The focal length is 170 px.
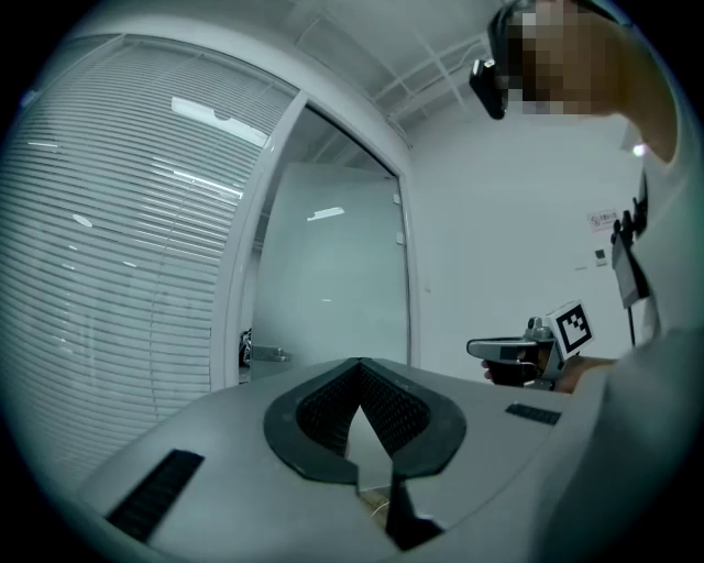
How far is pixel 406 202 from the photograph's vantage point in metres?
1.196

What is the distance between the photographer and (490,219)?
0.991 m

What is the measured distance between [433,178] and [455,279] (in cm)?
104.0

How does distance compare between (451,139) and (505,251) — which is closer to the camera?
(505,251)

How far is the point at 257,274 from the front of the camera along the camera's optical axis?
552 mm

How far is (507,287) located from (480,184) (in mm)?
878

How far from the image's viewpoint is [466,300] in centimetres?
101.9

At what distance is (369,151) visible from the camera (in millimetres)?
1035

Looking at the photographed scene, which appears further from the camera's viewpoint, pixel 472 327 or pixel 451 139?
pixel 451 139

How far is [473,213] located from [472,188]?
0.256m

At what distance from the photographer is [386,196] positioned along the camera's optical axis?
1.203 m

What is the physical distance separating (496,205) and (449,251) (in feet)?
1.735

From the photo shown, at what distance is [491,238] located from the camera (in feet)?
3.188

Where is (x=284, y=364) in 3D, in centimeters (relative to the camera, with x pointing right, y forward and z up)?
(-25.7, 55.9, -32.0)

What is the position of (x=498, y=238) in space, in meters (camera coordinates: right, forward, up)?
(1.029, 0.932, 0.293)

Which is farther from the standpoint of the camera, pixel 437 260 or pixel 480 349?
pixel 437 260

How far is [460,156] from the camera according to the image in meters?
1.223
